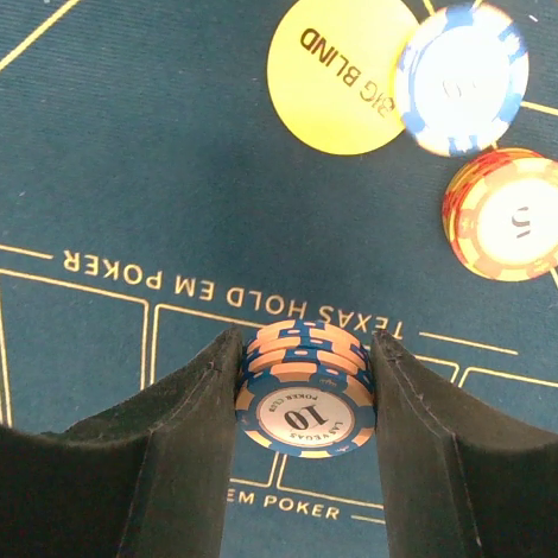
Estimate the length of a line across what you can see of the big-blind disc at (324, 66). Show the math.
True size ≈ 3.8 cm
Edges: (267, 58), (393, 76)
Size in the image = √((393 − 267)² + (76 − 58)²) = 127 px
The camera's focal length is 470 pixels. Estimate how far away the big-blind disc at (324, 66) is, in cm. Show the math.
Distance = focal length × true size / size in the image = 470 × 3.8 / 127 = 14.1 cm
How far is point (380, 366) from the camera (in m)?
0.125
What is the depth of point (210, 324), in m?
0.182
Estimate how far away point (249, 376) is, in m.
0.127
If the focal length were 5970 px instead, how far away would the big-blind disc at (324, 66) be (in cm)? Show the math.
Distance = focal length × true size / size in the image = 5970 × 3.8 / 127 = 178.6 cm
